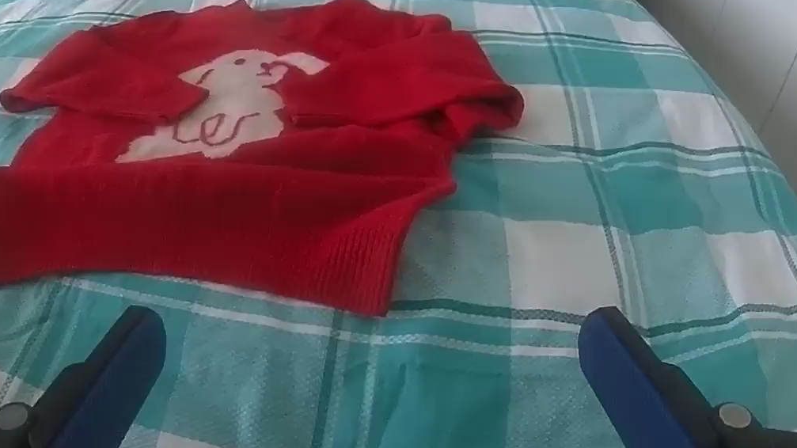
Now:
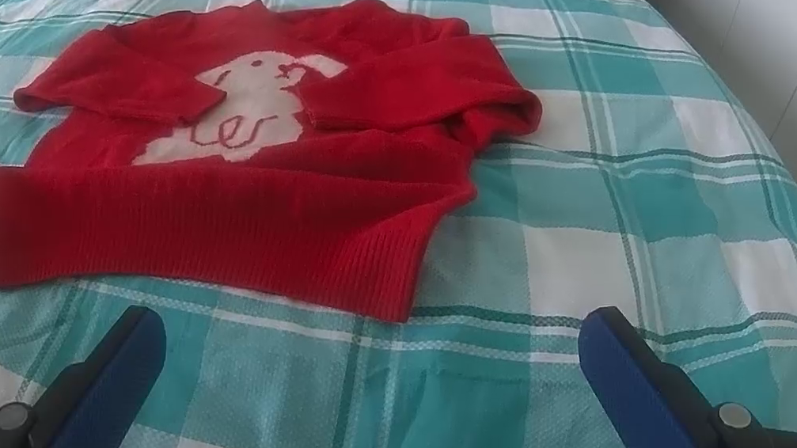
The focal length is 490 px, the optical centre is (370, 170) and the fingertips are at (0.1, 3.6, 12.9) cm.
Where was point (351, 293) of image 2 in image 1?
[330, 287]
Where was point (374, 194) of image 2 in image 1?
[354, 188]
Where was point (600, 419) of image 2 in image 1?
[582, 413]
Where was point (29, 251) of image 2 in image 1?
[12, 249]
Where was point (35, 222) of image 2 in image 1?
[19, 221]
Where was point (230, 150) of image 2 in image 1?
[211, 147]
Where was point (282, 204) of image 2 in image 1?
[262, 200]
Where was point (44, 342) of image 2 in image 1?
[28, 339]
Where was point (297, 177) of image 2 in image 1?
[277, 173]
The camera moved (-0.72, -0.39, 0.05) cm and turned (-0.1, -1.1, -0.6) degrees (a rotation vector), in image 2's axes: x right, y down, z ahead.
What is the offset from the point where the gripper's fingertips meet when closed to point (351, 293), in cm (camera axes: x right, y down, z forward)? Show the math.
Match in image 1: (330, 287)
Lens distortion: small
Without the rotation = (330, 287) rotated by (0.1, 1.1, 0.6) degrees = (338, 286)
Parallax in x = 338 - 351 = -13 px
Pixels from centre = 338 - 370 = -32 px
Depth = (focal length · move right - pixels from centre · move ahead) / parallax = (490 · (-0.72) - (-32) · 0.05) / (-13) = (-352.8 - (-1.6)) / (-13) = -351.2 / (-13) = 27.0 cm
Right of the camera = (x - centre x) · depth / focal length = (351 - 370) · 27.0 / 490 = -1.0 cm
Down from the camera = (y - centre y) · depth / focal length = (293 - 170) · 27.0 / 490 = 6.8 cm
From the fingertips = (right, down, depth) - fingertips = (-1.0, 6.8, 27.0) - (0.1, 3.6, 12.9) = (-1.1, 3.2, 14.1) cm
If I closed now, would that point be between the fingertips? no
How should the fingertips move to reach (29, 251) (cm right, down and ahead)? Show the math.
Match in image 1: (12, 249)
Lens distortion: too large to triangulate
Estimated depth ≈ 25.9 cm
Right of the camera ≈ -22.2 cm
Down from the camera ≈ 5.3 cm
From the fingertips = (right, down, depth) - fingertips = (-22.2, 5.3, 25.9) - (0.1, 3.6, 12.9) = (-22.3, 1.7, 13.0) cm
If I closed now, would that point be between the fingertips? no
